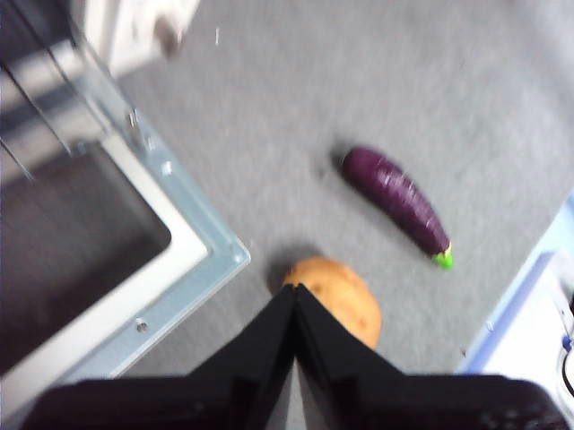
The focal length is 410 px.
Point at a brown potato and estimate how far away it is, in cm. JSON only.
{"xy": [337, 287], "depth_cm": 32.4}
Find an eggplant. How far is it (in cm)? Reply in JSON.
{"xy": [368, 169], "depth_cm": 39.4}
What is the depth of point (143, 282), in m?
0.266
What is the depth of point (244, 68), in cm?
37.7
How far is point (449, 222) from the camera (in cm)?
47.6
